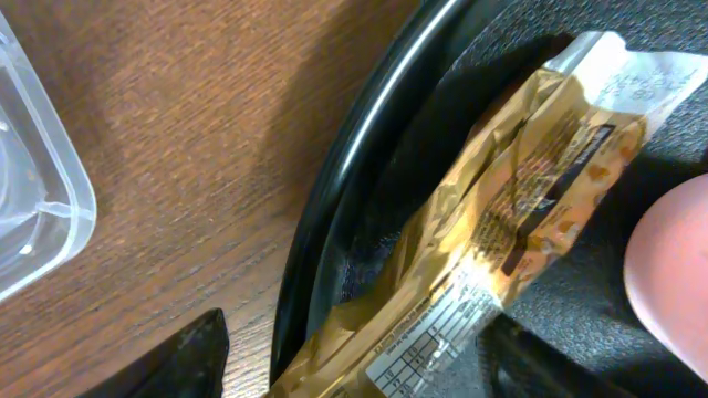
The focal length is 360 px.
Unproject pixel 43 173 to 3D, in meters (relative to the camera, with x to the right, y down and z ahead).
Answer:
(-0.107, -0.009, 0.123)

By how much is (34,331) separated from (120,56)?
110mm

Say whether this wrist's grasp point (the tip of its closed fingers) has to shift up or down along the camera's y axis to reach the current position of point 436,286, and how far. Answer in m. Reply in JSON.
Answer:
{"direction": "up", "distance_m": 0.017}

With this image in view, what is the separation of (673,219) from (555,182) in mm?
45

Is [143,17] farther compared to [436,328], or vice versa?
[143,17]

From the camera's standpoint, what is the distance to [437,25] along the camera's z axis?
0.095 metres

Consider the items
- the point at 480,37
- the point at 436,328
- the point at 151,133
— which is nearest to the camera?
the point at 436,328

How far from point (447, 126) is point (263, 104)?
6.1cm

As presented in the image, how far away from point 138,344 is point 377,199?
10.7 centimetres

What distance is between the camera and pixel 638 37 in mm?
106

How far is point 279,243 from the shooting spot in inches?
4.98

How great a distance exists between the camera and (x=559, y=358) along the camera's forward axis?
0.065m

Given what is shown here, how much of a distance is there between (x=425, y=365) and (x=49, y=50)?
0.159 metres

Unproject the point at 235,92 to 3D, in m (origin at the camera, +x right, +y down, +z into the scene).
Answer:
(-0.041, -0.037, 0.122)

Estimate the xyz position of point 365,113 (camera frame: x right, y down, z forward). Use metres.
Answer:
(0.003, -0.023, 0.096)

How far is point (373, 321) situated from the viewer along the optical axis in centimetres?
7.1

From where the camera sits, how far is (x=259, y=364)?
132 mm

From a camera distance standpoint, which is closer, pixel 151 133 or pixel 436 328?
pixel 436 328

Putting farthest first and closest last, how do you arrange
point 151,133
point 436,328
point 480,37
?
1. point 151,133
2. point 480,37
3. point 436,328

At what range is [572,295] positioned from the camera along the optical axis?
117 mm

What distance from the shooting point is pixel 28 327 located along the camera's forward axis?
138 millimetres

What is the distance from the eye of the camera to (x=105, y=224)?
0.430ft

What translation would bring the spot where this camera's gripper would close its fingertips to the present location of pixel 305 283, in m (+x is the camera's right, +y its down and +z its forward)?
(-0.013, -0.010, 0.006)

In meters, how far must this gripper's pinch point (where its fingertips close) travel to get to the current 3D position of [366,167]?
0.044

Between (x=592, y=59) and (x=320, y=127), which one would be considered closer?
(x=592, y=59)

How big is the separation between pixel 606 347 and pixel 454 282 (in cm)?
8.5

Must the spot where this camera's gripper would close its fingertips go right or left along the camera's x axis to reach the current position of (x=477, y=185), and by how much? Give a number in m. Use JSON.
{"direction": "right", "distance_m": 0.027}
